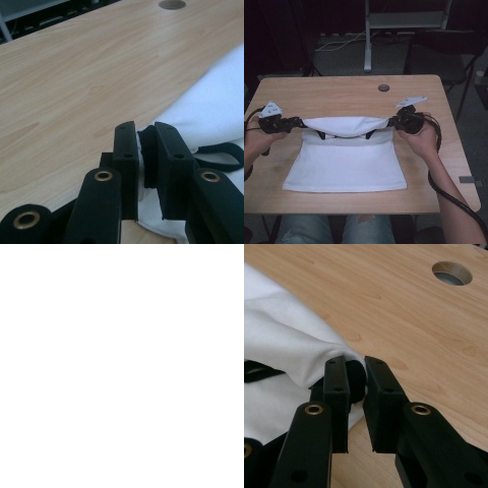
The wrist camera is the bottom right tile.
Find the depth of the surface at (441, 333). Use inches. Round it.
9 inches.

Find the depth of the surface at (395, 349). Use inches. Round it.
8 inches.

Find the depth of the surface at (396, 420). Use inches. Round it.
3 inches.

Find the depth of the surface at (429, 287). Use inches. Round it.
11 inches.

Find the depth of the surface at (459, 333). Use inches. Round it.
10 inches.

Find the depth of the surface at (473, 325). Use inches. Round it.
10 inches.

